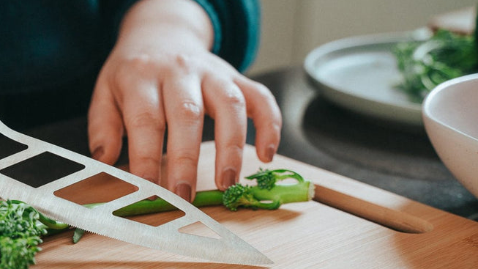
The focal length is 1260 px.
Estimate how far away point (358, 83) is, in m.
0.927
